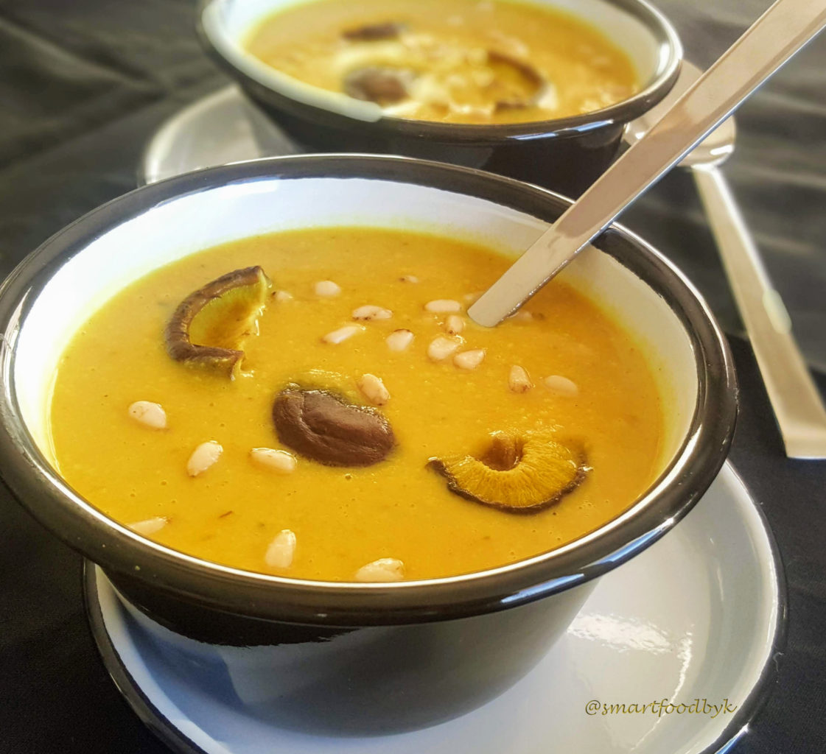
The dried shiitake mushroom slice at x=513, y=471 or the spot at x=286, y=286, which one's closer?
the dried shiitake mushroom slice at x=513, y=471

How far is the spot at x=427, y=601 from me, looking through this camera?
around 184 mm

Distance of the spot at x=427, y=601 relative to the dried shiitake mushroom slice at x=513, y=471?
around 46 mm

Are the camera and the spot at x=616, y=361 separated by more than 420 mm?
no

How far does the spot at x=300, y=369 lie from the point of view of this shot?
around 248 mm

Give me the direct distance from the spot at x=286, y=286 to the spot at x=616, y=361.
around 68 mm

